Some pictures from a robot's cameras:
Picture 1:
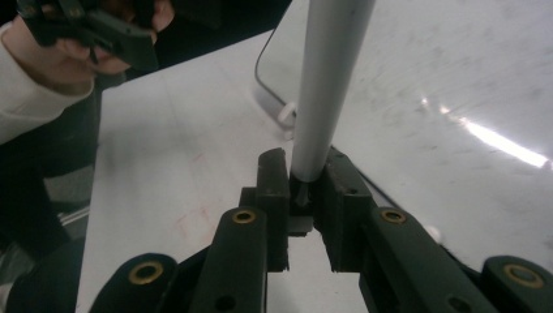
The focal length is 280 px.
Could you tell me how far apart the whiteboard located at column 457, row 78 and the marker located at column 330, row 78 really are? roughly 150 mm
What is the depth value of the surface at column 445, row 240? roughly 153 mm
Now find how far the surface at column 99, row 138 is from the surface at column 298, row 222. roughly 379 mm
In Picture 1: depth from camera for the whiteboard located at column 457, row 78 roughly 171 mm
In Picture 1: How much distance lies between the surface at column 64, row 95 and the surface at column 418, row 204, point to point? roughly 322 mm
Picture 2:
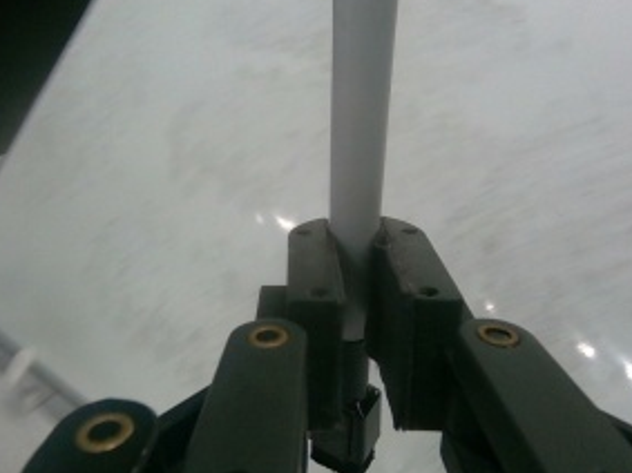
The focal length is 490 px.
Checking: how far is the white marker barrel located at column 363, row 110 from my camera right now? roughly 85 mm
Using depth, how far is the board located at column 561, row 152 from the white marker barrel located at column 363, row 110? roughly 152 mm
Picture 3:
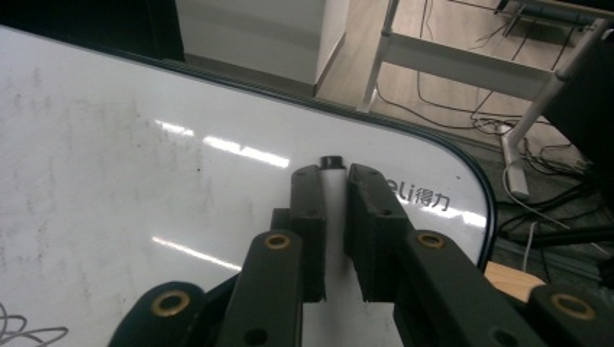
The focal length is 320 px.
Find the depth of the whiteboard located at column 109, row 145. roughly 124 mm
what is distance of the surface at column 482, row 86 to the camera roughly 1432 mm
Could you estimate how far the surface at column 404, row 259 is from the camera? roughly 70 mm
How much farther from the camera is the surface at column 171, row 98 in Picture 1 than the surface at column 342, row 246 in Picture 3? 334 mm
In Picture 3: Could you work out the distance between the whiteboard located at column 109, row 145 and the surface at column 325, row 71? roughly 1778 mm
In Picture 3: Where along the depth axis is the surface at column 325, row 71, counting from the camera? roughly 1798 mm
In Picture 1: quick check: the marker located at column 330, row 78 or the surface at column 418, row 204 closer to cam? the marker located at column 330, row 78
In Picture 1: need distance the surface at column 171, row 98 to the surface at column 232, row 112 roughly 126 mm
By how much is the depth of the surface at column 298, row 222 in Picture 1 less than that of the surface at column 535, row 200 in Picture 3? 1287 mm
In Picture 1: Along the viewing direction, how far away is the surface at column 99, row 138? roughly 381 mm
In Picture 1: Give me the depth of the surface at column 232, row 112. roughly 362 mm
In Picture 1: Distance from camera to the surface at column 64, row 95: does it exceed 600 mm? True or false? false
